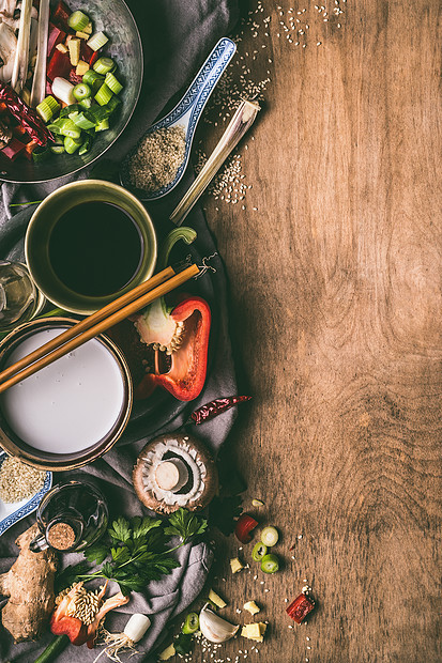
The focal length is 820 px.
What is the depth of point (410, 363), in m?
0.618
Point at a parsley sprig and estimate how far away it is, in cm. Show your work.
Pixel: (136, 551)
Endpoints: (58, 585), (206, 521)
Span in pixels = sqrt((206 - 58)^2 + (585 - 521)^2) = 161 px
Real span ≈ 11.7 cm
Distance = focal length * real span / span in pixels = 820 * 11.7 / 161 = 59.6 cm
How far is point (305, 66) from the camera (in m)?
0.616
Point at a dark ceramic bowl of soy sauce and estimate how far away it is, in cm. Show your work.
Pixel: (89, 245)
Endpoints: (42, 292), (137, 199)
Span in pixels = sqrt((137 - 42)^2 + (292 - 199)^2) = 133 px
Real span ≈ 9.3 cm
Distance = focal length * real span / span in pixels = 820 * 9.3 / 133 = 57.3 cm
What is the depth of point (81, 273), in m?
0.574
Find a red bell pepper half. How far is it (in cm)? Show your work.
Pixel: (184, 353)
Endpoints: (170, 392), (200, 297)
Span in pixels = sqrt((200 - 170)^2 + (392 - 297)^2) = 100 px
Real span ≈ 7.1 cm
Distance = focal length * real span / span in pixels = 820 * 7.1 / 100 = 58.2 cm
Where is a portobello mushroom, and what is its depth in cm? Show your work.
Pixel: (174, 474)
Endpoints: (133, 473), (217, 475)
Span in pixels = sqrt((217 - 133)^2 + (475 - 473)^2) = 84 px
Real span ≈ 6.1 cm
Distance = focal length * real span / span in pixels = 820 * 6.1 / 84 = 59.5 cm
